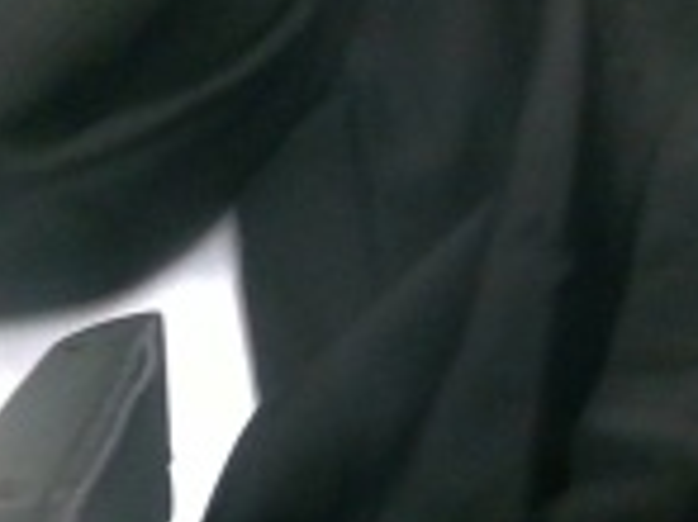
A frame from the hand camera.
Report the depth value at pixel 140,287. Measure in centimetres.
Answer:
16.6 cm
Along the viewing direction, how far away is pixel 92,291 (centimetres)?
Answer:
16.5 cm
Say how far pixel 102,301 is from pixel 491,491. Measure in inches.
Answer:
2.9 in
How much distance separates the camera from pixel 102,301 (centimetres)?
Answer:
16.6 cm
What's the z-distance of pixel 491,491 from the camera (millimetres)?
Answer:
122 mm
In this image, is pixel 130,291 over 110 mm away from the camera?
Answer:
yes
